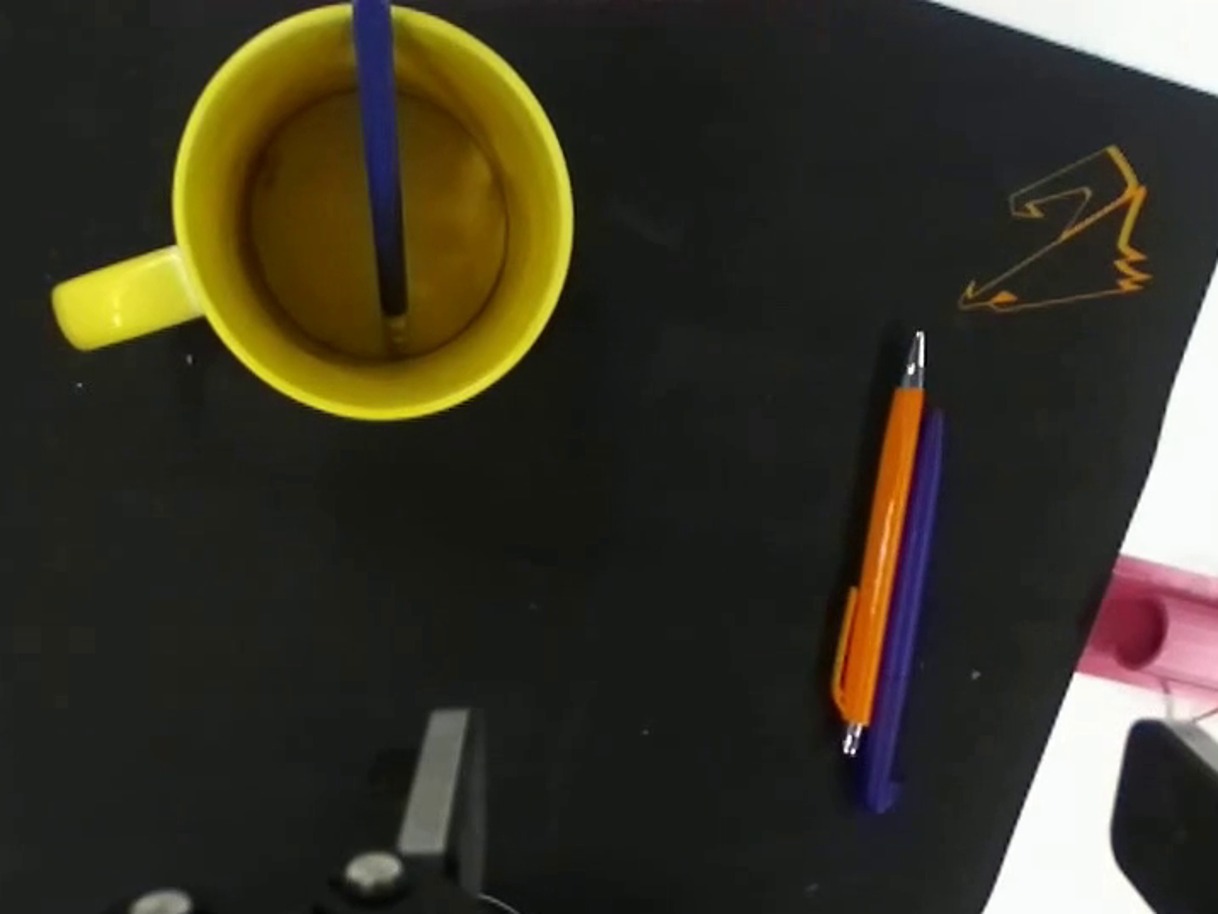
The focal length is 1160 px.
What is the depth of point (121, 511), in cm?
34.5
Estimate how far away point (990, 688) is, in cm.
40.4
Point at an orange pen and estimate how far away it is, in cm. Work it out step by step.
Location: (853, 678)
Edges: (842, 747), (912, 343)
Size in the image = √((912 - 842)² + (747 - 343)²) = 410 px
Physical size ≈ 13.6 cm
Depth = focal length · physical size / size in the image = 1160 · 13.6 / 410 = 38.5 cm
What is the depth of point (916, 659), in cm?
39.7
